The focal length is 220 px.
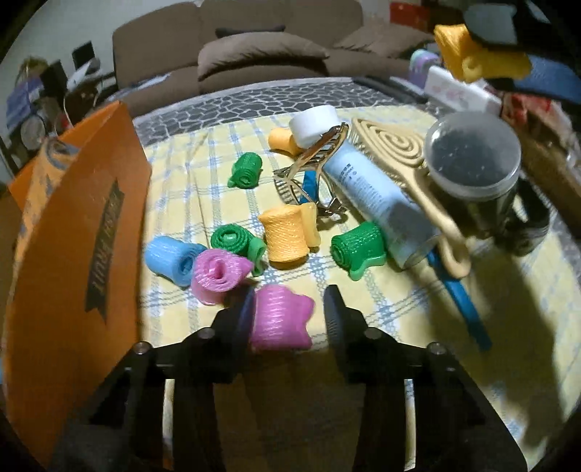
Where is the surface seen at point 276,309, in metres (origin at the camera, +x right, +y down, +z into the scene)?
(-0.006, 0.037, 0.105)

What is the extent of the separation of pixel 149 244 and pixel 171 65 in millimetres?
1424

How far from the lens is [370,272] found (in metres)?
0.13

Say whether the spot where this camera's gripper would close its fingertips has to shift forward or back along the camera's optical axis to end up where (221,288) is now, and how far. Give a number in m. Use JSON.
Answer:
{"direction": "back", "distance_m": 0.030}

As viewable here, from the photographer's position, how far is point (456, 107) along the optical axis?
0.993 ft

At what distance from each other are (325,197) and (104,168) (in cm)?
16.2

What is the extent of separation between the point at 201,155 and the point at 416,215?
21.1 cm

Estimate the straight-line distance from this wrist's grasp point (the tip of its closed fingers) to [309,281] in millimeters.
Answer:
15

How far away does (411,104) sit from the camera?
34.4cm

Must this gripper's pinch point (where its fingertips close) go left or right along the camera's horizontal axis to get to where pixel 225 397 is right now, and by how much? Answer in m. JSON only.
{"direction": "left", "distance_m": 0.031}

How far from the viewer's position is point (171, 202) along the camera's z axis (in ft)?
0.57

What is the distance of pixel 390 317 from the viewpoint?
4.39 inches

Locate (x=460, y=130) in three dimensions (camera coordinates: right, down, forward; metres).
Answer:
(0.139, -0.083, 0.126)

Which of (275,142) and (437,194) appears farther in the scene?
(275,142)

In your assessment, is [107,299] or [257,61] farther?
[257,61]

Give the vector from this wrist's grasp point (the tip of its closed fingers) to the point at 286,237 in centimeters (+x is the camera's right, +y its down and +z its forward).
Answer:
(-0.1, -3.3, -0.5)

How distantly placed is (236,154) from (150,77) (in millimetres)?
1353

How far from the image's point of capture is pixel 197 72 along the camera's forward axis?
0.66 meters

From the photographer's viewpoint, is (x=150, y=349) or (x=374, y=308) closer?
(x=150, y=349)

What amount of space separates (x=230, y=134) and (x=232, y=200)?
123 millimetres

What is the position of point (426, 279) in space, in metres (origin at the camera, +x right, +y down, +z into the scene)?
(0.089, 0.029, 0.123)

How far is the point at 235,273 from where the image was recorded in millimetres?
103

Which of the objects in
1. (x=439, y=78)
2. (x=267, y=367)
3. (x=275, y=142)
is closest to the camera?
(x=267, y=367)

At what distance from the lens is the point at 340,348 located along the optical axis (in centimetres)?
7.6

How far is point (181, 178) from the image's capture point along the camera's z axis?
7.70 inches

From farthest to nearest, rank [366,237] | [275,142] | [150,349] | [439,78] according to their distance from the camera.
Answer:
[439,78]
[275,142]
[366,237]
[150,349]

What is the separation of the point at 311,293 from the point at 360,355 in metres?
0.06
